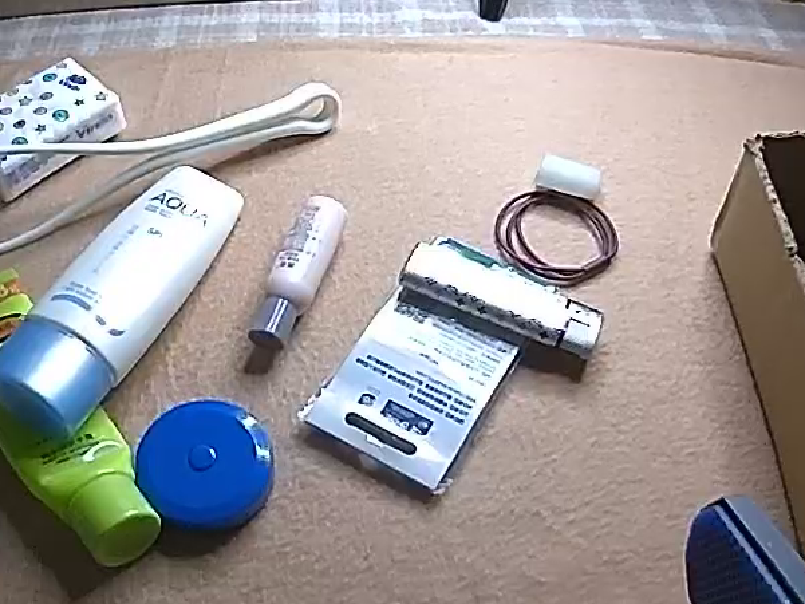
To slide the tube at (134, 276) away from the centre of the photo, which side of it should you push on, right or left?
Right.

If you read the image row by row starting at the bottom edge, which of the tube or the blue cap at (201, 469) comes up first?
The blue cap.

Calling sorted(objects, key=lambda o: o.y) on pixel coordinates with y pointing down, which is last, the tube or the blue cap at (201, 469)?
The blue cap.

